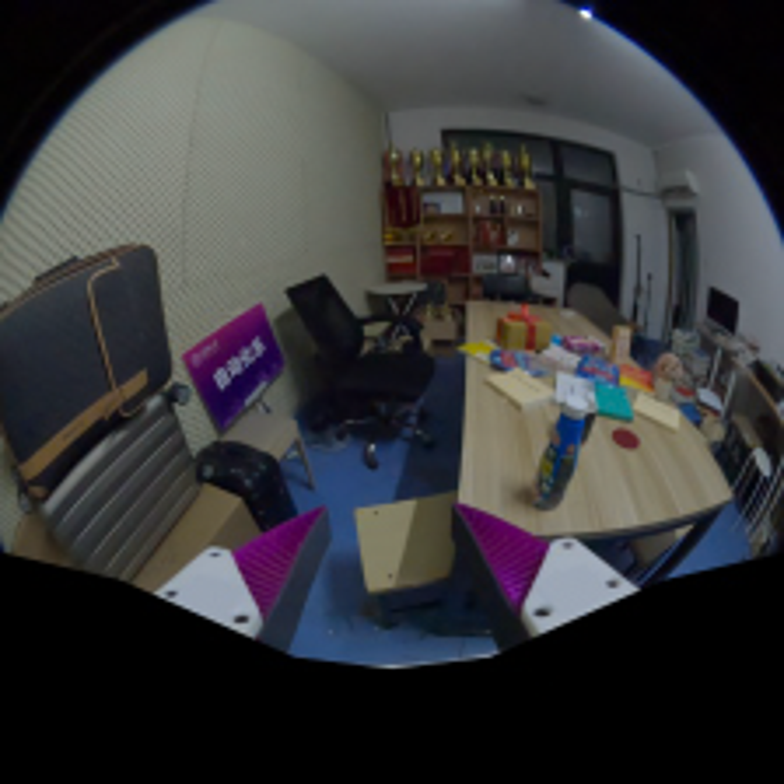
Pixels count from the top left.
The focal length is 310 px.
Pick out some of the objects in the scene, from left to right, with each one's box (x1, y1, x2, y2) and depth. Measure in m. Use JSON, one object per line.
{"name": "purple sign board", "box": [182, 304, 284, 430], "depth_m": 1.343}
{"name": "black suitcase", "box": [196, 441, 298, 532], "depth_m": 0.935}
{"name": "wooden stool", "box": [220, 410, 315, 490], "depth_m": 1.240}
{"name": "black office chair", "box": [287, 276, 434, 444], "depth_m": 1.544}
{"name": "wooden bookshelf", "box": [382, 186, 542, 304], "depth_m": 3.057}
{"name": "gold trophy", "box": [385, 147, 402, 186], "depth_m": 2.786}
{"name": "black office chair", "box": [483, 273, 542, 304], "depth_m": 2.463}
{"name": "gift box with ribbon", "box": [497, 304, 553, 350], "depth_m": 1.099}
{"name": "dark red round coaster", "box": [612, 427, 640, 448], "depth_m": 0.628}

